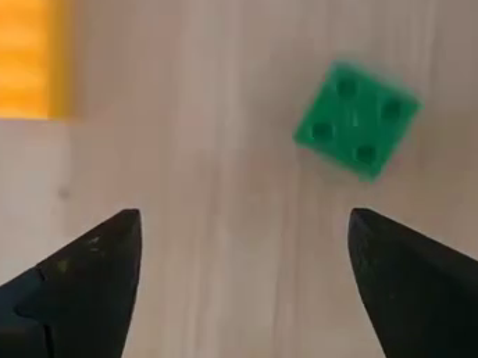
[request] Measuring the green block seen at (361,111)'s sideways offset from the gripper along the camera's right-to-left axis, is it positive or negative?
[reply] negative
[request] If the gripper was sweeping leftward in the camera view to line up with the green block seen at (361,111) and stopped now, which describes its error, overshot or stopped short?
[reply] overshot
